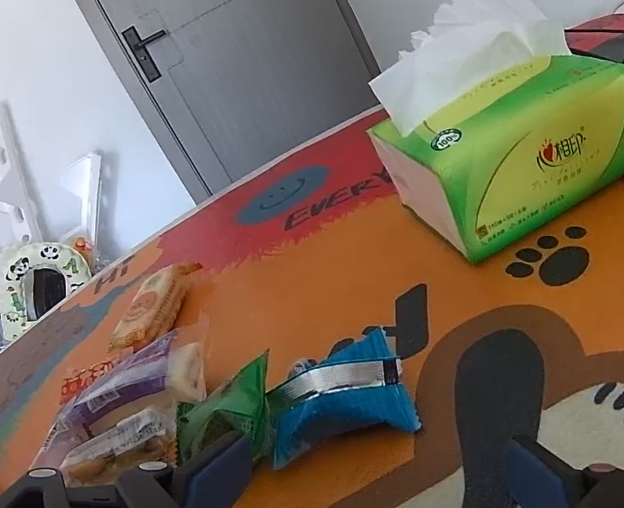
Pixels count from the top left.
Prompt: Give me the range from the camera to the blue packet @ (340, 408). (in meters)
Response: 0.176 m

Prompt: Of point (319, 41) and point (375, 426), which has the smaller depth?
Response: point (375, 426)

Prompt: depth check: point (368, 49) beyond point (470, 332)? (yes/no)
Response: yes

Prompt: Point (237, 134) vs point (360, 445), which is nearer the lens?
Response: point (360, 445)

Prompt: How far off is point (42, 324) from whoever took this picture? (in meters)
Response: 0.547 m

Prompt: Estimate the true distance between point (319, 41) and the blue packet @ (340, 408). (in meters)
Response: 1.844 m

